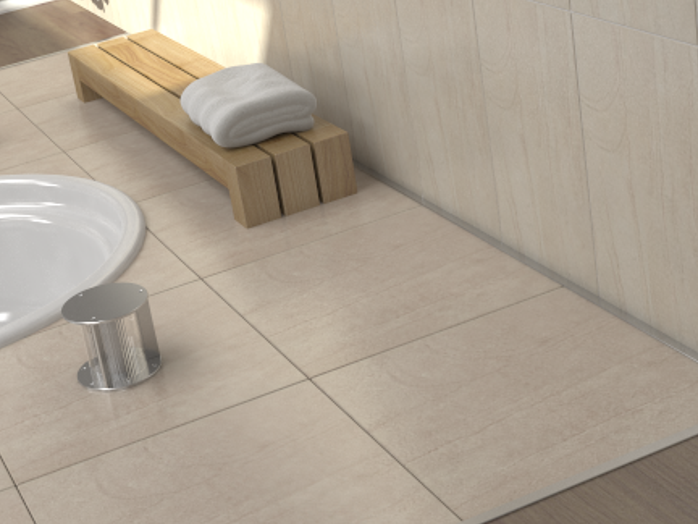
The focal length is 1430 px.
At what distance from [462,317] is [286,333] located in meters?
0.31

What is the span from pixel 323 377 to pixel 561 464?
469 millimetres

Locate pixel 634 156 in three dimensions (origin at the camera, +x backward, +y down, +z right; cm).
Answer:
(-223, -16, 44)

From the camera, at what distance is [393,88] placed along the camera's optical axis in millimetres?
2936

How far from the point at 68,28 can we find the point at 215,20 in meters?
1.21

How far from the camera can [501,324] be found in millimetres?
2430

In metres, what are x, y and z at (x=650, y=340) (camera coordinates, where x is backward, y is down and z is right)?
(-2.31, 0.12, 0.47)

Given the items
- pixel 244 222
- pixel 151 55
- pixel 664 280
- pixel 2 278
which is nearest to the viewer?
pixel 664 280

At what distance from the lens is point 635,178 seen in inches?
88.6

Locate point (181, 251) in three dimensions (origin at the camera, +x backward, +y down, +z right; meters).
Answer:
(-2.91, -0.02, -0.34)

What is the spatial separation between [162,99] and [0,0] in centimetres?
208

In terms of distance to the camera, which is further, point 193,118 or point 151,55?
point 151,55

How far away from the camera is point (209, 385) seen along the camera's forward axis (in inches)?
93.6

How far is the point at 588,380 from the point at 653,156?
35cm

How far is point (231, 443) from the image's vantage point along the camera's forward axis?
7.23 ft

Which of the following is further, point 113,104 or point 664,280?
point 113,104

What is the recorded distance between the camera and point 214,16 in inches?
150

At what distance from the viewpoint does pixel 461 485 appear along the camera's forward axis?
6.62 ft

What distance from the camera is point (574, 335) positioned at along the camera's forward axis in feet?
7.74

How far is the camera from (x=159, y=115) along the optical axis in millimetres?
3314

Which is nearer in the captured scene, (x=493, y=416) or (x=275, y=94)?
(x=493, y=416)

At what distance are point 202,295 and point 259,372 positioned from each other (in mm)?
356

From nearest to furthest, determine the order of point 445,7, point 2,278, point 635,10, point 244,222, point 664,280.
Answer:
1. point 635,10
2. point 664,280
3. point 445,7
4. point 244,222
5. point 2,278
